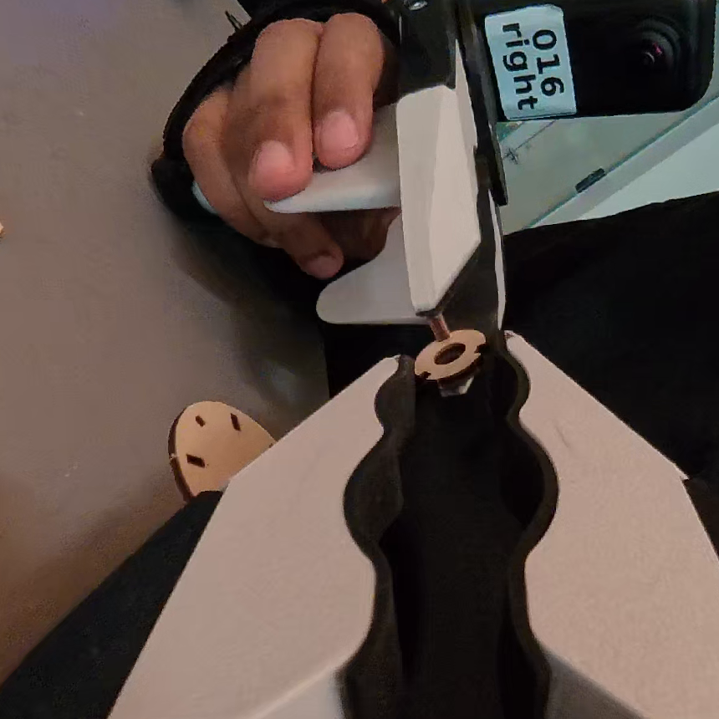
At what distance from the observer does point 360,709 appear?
69mm

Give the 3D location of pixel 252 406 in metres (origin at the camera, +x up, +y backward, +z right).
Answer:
(-0.017, -0.235, -0.034)

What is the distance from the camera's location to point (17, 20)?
26.4 cm

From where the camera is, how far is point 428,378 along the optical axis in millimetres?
146

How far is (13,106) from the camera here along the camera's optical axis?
0.23 meters

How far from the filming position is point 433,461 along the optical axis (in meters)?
0.30

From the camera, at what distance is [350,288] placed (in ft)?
0.71

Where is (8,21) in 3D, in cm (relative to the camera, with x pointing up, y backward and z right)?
(11.1, -25.8, -11.3)

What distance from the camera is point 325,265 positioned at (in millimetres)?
246

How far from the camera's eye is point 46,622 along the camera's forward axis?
0.13 m

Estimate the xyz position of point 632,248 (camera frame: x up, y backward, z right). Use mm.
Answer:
(54, -326, 139)

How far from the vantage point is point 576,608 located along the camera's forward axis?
0.235 feet
